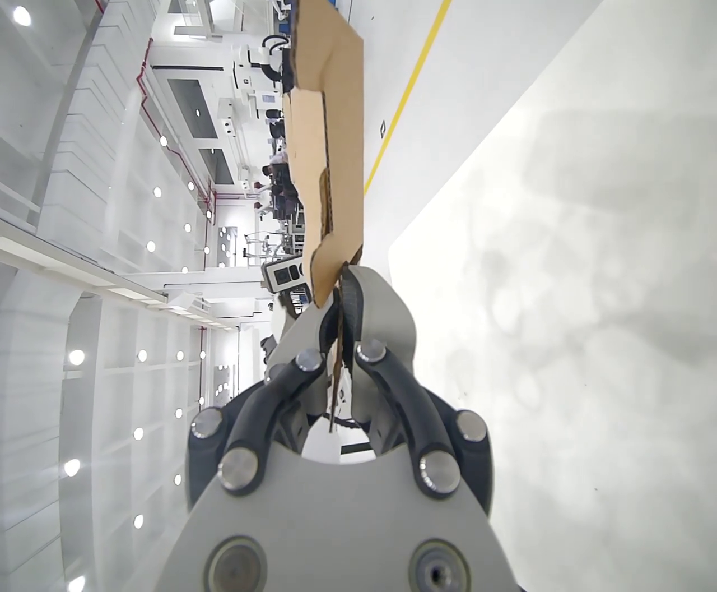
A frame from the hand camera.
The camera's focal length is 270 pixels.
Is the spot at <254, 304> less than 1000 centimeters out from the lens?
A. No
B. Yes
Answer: B.
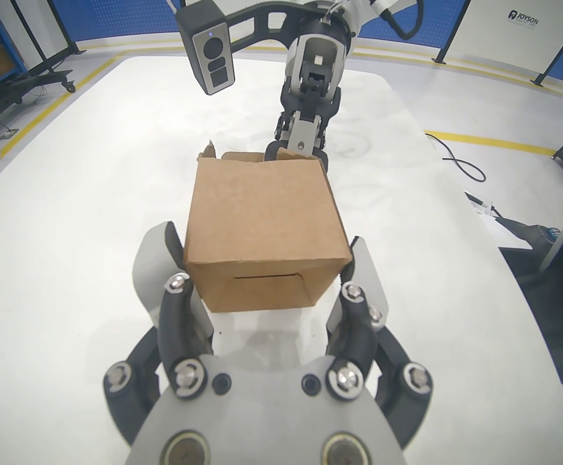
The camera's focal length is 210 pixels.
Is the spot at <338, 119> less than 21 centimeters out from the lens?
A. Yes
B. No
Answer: B.
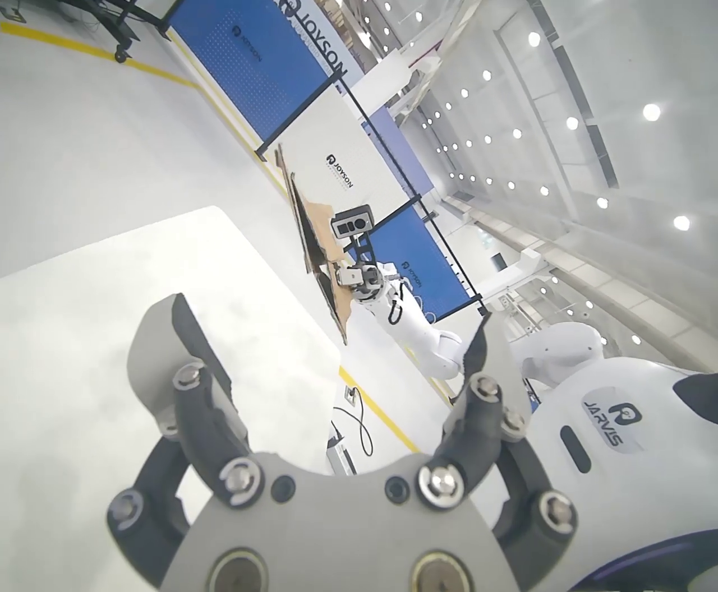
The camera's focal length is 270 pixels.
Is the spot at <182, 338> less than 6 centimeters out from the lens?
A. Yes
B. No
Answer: B.
